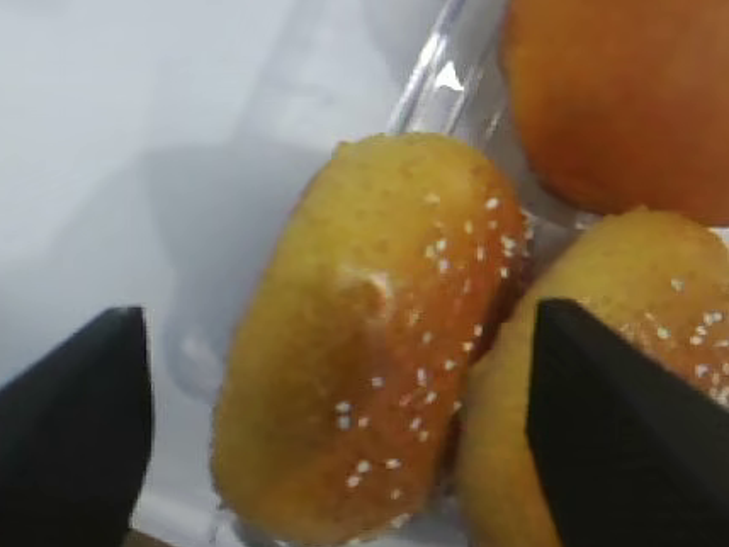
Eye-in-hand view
Question: Need the closer of the sesame bun at (366, 337) and pixel (189, 31) to the camera. Return JSON.
Answer: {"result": "sesame bun at (366, 337)"}

Question: What's the z-distance of pixel (206, 447) from the camera? I need it in centimetres. Return JSON.
Answer: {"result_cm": 22.7}

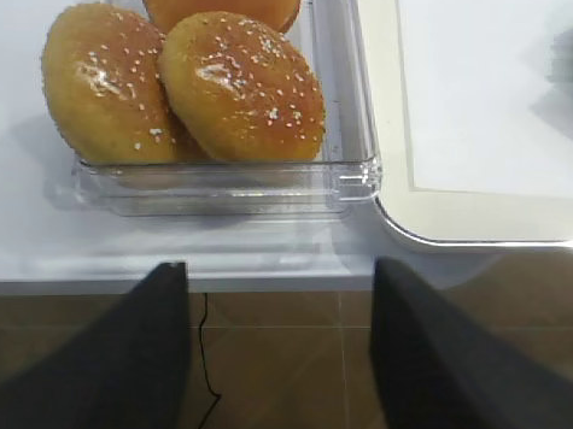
Question: Need the closer of the round golden buns at (241, 84) and pixel (24, 317) to the camera. Return JSON.
Answer: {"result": "round golden buns at (241, 84)"}

Question: What's the z-distance of pixel (94, 100) from the camera? I need it in centimetres. Return JSON.
Answer: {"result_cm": 24.5}

